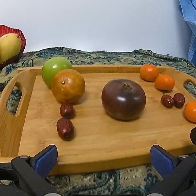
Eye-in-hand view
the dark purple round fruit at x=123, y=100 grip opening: 6.5cm
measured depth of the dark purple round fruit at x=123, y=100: 23.5cm
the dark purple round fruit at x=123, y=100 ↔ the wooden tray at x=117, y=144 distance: 6.0cm
